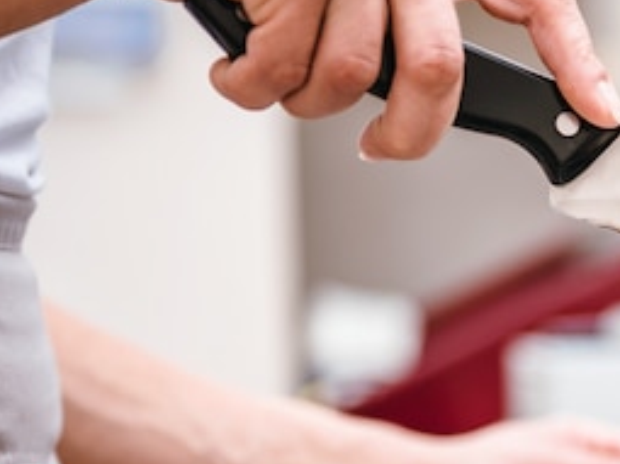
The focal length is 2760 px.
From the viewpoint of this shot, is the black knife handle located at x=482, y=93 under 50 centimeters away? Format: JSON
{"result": false}
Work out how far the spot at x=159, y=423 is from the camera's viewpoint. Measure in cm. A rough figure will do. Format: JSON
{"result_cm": 108}
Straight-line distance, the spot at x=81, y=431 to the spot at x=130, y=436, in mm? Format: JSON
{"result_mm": 19}
